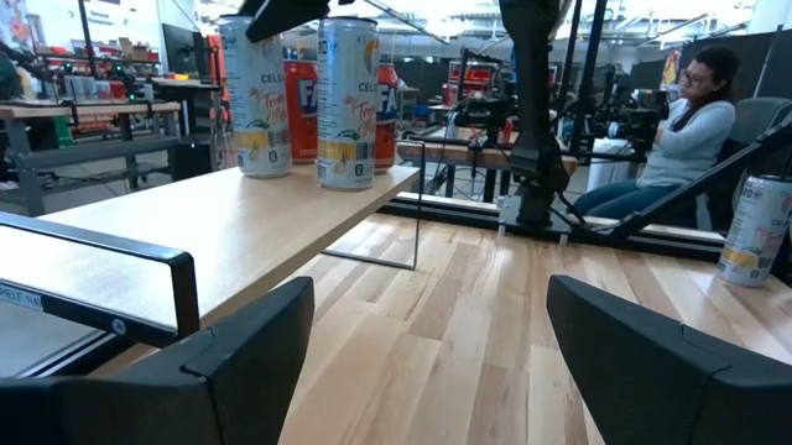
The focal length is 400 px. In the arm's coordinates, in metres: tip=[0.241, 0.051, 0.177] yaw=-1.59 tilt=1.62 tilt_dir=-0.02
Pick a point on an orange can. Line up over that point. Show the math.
Orange can: at (389, 87)
Where the gripper would land: below the picture
Error right in the picture ≈ -0.025 m
Error up in the picture ≈ 0.372 m
Picture right, in the arm's axes = (cos(yaw), sin(yaw)) = (cos(-1.59), sin(-1.59)) = (-0.019, -1.000)
Picture up, in the arm's axes = (-sin(yaw), cos(yaw)) = (1.000, -0.019)
Move = error right × picture right + error up × picture up = -0.025 × (-0.019, -1.000) + 0.372 × (1.000, -0.019) = (0.372, 0.018) m
New position = tip + move = (0.241, 0.051) + (0.372, 0.018) = (0.613, 0.069) m
Distance to move = √(0.372² + 0.018²) = 0.372 m
Lined up before the move (within 0.02 m)? 0.372 ≥ 0.02, so no
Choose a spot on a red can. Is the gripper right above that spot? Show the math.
Red can: at (301, 68)
Where the gripper would land: below the picture
Error right in the picture ≈ -0.129 m
Error up in the picture ≈ 0.396 m
Picture right, in the arm's axes = (cos(yaw), sin(yaw)) = (cos(-1.59), sin(-1.59)) = (-0.019, -1.000)
Picture up, in the arm's axes = (-sin(yaw), cos(yaw)) = (1.000, -0.019)
Move = error right × picture right + error up × picture up = -0.129 × (-0.019, -1.000) + 0.396 × (1.000, -0.019) = (0.398, 0.121) m
New position = tip + move = (0.241, 0.051) + (0.398, 0.121) = (0.639, 0.172) m
Distance to move = √(0.398² + 0.121²) = 0.416 m
Lined up (within 0.02 m)? 0.416 ≥ 0.02, so no
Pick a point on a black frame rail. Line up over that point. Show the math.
Black frame rail: at (144, 331)
Where the gripper would land: below the picture
Error right in the picture ≈ -0.117 m
Error up in the picture ≈ 0.051 m
Picture right, in the arm's axes = (cos(yaw), sin(yaw)) = (cos(-1.59), sin(-1.59)) = (-0.019, -1.000)
Picture up, in the arm's axes = (-sin(yaw), cos(yaw)) = (1.000, -0.019)
Move = error right × picture right + error up × picture up = -0.117 × (-0.019, -1.000) + 0.051 × (1.000, -0.019) = (0.053, 0.116) m
New position = tip + move = (0.241, 0.051) + (0.053, 0.116) = (0.294, 0.167) m
Distance to move = √(0.053² + 0.116²) = 0.128 m
Lined up before the move (within 0.02 m)? 0.128 ≥ 0.02, so no
